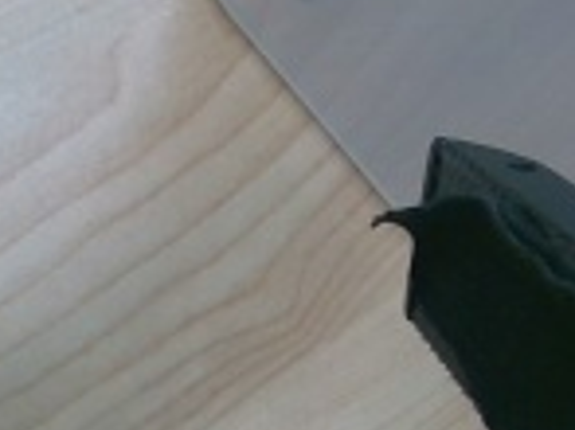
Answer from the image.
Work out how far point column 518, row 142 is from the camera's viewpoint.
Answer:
17.7 centimetres.
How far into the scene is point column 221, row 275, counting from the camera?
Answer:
18.8 centimetres.
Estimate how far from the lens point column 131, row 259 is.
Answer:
18.0 centimetres.
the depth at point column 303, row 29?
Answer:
19.9 centimetres.
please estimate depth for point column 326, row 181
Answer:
20.9 centimetres.
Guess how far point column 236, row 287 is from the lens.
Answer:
18.8 centimetres.
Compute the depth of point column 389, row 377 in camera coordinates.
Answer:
19.5 centimetres.
